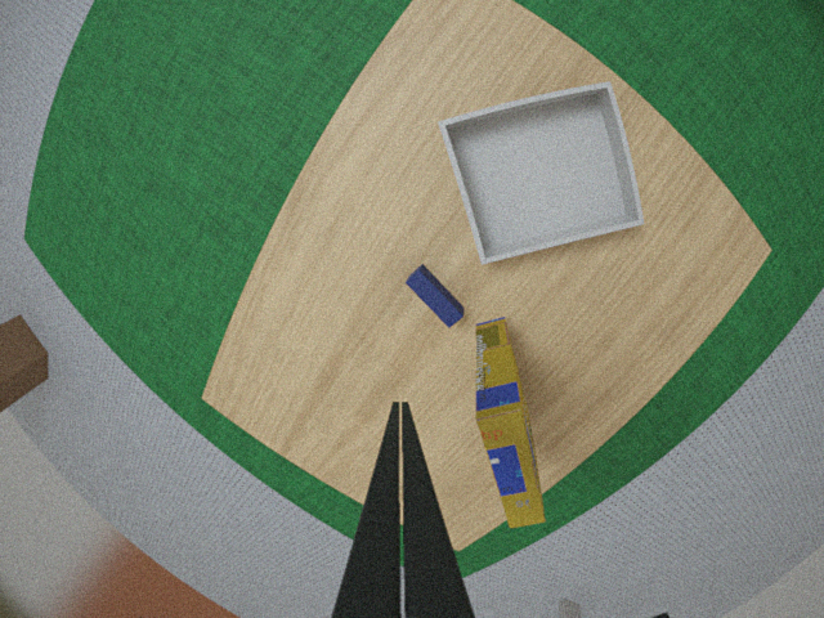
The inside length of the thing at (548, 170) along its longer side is 12.6 centimetres.
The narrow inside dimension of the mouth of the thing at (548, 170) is 10.3 centimetres.
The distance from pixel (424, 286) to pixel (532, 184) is 12.1 centimetres.
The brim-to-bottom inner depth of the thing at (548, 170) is 2.8 centimetres.
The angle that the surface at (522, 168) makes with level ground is 0 deg.
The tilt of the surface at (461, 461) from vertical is 90 deg.
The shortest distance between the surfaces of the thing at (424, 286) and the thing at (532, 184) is 4.1 centimetres.
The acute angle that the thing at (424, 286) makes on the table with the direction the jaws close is 45 deg.
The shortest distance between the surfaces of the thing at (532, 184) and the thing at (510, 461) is 5.9 centimetres.
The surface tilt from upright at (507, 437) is 90 deg.
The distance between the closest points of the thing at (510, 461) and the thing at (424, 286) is 1.9 centimetres.
